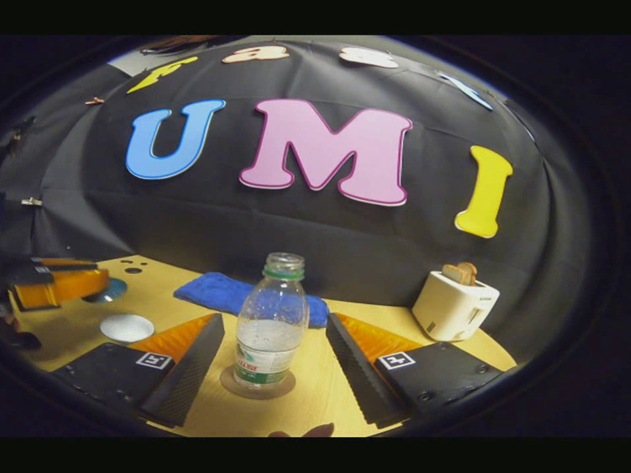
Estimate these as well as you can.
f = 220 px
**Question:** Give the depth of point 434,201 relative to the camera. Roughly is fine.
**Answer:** 0.56 m.

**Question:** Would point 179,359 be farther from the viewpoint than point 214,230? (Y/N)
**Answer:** N.

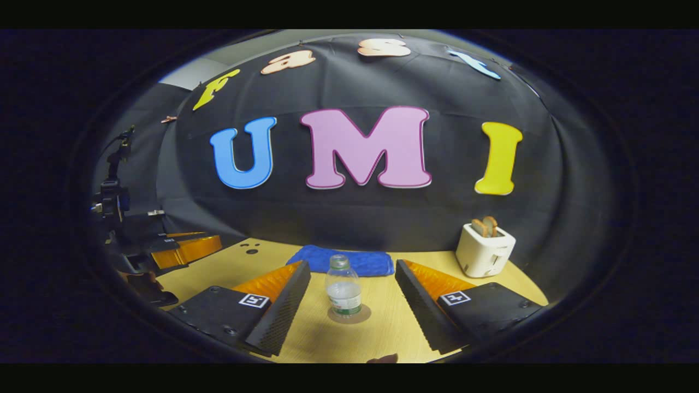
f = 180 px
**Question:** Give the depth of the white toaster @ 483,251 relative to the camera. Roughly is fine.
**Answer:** 0.43 m.

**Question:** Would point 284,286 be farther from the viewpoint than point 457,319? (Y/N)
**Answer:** Y.

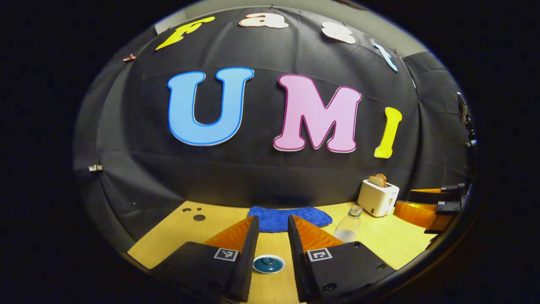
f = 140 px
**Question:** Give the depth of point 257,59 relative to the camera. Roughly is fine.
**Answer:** 0.37 m.

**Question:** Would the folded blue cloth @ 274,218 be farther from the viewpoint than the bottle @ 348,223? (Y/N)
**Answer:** Y.

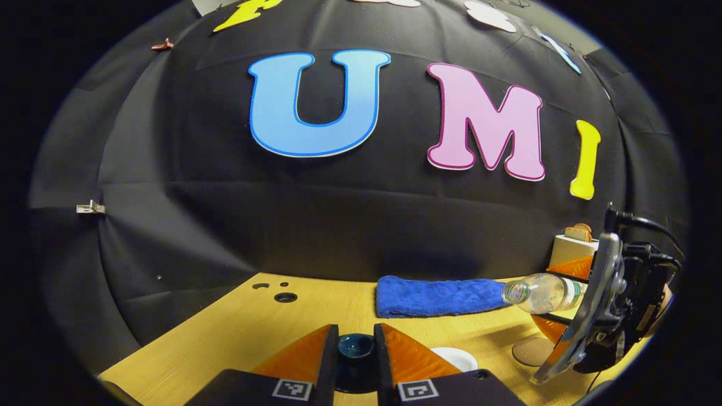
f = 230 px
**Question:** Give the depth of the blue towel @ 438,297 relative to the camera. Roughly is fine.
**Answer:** 0.42 m.

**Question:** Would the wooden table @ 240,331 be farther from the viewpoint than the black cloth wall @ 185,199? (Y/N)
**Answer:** N.

